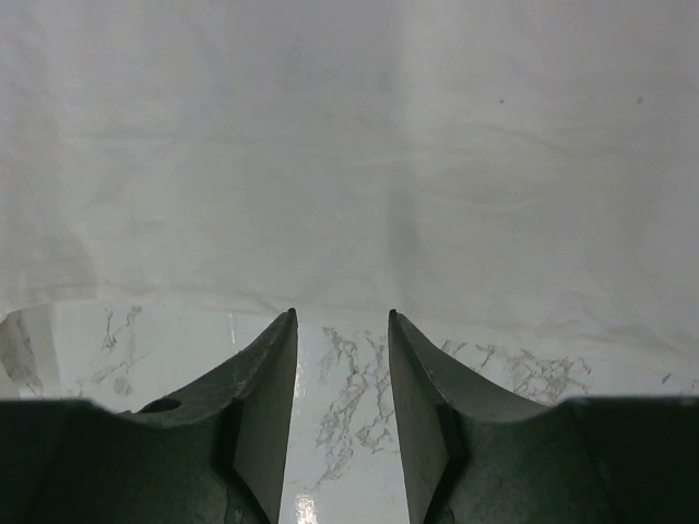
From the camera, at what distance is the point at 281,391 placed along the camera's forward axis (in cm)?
10.9

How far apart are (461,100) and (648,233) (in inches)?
4.60

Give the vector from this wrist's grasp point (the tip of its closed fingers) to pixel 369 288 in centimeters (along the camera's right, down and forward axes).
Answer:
(1.4, -0.6, 9.3)

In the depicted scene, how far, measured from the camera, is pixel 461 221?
228mm

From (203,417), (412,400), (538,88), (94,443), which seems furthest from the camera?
(538,88)

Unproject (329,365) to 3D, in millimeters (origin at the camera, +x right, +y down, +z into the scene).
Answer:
(-11, 60, 253)

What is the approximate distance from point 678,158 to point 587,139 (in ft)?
0.146

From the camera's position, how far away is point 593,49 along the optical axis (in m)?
0.206

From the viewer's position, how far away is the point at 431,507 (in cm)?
7.4

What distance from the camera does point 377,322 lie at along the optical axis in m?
0.244

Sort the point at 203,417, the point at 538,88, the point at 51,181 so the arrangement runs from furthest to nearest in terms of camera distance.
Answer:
1. the point at 51,181
2. the point at 538,88
3. the point at 203,417

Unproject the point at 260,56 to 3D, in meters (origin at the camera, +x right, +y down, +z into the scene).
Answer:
(-0.047, -0.112, 0.229)

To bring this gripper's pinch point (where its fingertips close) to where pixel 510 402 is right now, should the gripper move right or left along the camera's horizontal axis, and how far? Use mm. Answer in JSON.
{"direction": "right", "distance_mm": 30}

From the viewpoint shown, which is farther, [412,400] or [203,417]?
[412,400]

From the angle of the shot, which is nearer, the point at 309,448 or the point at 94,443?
the point at 94,443

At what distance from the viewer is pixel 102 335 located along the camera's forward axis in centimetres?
27.3

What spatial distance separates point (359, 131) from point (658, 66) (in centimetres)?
14.7

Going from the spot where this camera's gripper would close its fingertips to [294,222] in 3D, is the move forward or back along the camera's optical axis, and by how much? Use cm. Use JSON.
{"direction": "forward", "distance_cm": 9.2}

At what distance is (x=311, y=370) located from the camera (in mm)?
255

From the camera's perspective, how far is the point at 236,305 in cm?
25.5

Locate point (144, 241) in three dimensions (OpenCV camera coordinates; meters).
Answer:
(-0.122, -0.013, 0.256)

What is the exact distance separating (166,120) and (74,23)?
0.250ft

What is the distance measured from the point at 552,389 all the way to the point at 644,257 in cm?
8.5

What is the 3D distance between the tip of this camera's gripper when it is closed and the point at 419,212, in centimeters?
10.3

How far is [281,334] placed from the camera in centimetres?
12.0

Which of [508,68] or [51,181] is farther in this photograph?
[51,181]

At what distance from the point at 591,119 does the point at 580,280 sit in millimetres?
82
